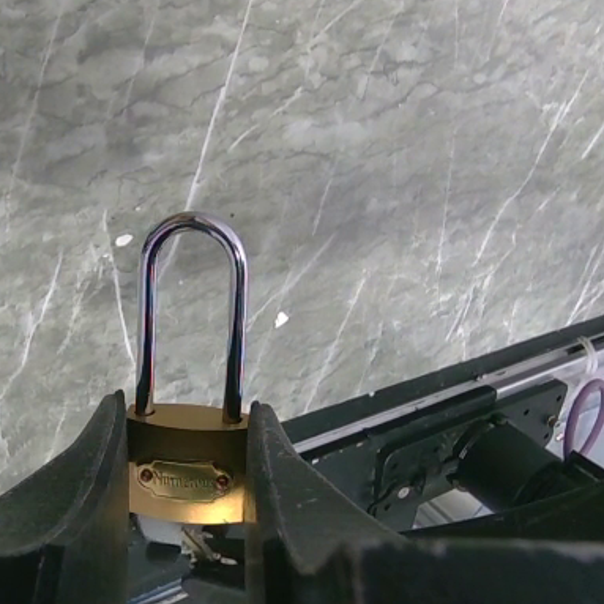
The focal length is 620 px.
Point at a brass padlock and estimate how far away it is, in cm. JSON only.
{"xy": [185, 447], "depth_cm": 14.5}
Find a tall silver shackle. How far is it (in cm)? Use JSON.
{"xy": [188, 221], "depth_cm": 13.7}
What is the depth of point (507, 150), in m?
0.37
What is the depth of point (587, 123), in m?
0.40
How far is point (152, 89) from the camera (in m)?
0.26
